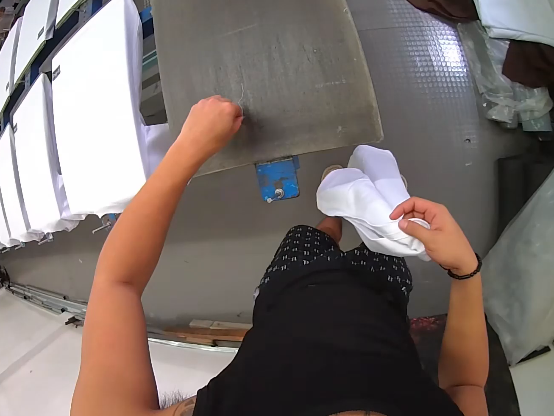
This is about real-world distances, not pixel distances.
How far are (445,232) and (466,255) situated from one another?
4.7 centimetres

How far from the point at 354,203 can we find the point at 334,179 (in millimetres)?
130

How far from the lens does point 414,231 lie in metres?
0.316

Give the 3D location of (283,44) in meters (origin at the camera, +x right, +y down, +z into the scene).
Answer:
(0.014, -0.294, 0.400)

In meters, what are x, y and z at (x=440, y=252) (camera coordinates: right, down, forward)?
(0.217, 0.055, 0.292)

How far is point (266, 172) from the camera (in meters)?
0.481

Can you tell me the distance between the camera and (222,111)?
358 mm

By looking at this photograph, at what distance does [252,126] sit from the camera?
1.488ft

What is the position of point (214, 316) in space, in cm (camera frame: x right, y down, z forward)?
(-42.3, 73.4, 163.4)

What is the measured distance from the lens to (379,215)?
0.453 m

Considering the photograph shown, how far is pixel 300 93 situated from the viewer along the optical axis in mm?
420

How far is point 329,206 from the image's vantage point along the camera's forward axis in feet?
2.153

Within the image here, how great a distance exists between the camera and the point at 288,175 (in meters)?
0.473

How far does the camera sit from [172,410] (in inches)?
5.91
